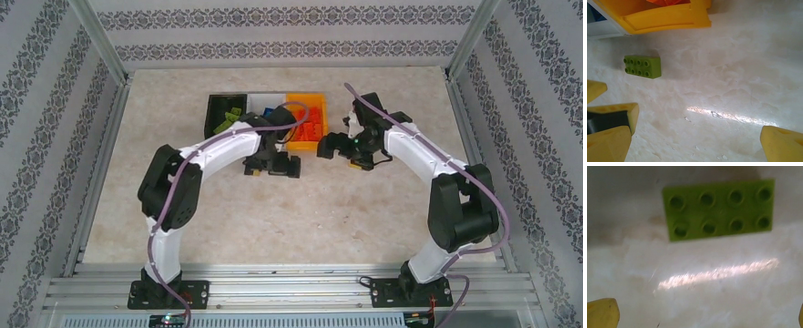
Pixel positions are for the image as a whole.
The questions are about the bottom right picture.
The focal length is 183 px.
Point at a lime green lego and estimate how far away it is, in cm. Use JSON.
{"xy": [719, 209], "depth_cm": 10.2}
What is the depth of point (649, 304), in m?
0.143
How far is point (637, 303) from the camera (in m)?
0.141
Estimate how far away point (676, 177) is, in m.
0.113
